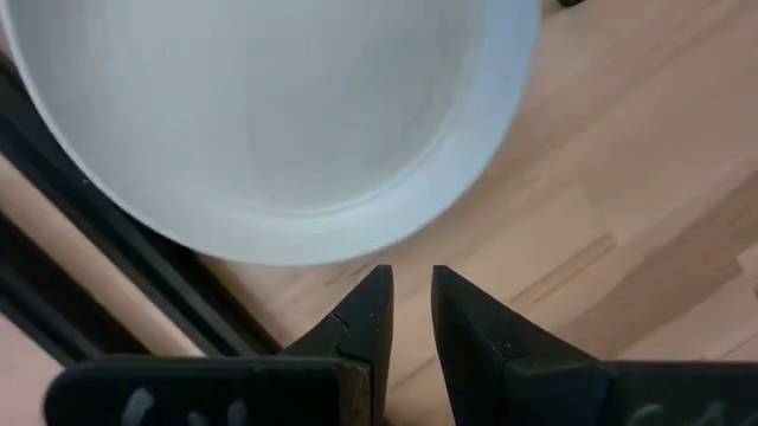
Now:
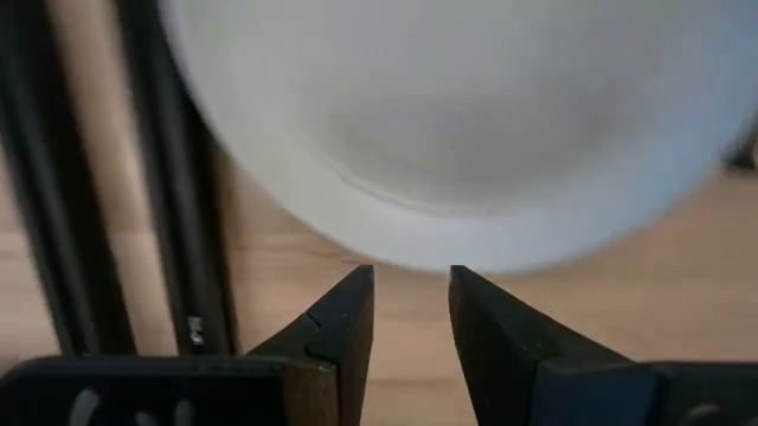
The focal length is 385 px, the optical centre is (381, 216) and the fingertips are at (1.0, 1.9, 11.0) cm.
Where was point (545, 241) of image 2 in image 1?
[467, 158]
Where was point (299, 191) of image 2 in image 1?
[276, 246]
